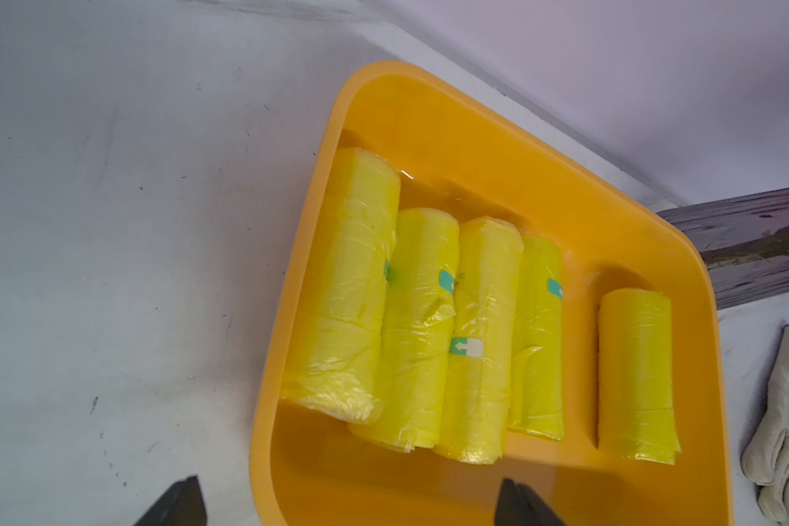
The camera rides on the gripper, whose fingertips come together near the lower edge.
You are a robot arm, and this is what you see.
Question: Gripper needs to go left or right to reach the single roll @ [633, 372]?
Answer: right

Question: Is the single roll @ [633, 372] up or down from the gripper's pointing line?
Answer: down

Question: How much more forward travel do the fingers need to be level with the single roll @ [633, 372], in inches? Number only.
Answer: 7.4

